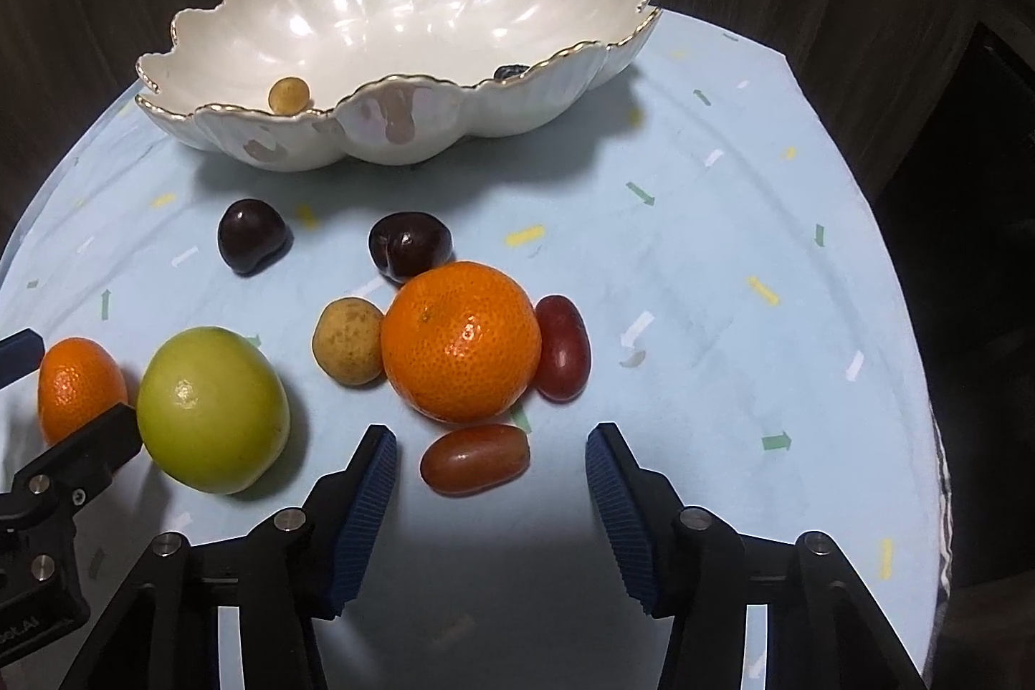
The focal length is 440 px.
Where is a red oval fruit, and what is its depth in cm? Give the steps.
Pixel: (565, 353)
Edges: (560, 402), (565, 297)
Span in the image = √((565 - 560)² + (402 - 297)²) = 105 px
True span ≈ 3.3 cm
Depth = focal length · true span / span in the image = 440 · 3.3 / 105 = 13.8 cm
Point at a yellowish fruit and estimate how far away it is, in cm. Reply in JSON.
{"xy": [211, 398], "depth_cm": 9.4}
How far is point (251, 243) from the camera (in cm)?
15.2
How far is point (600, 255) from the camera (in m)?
0.162
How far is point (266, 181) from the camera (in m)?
0.187
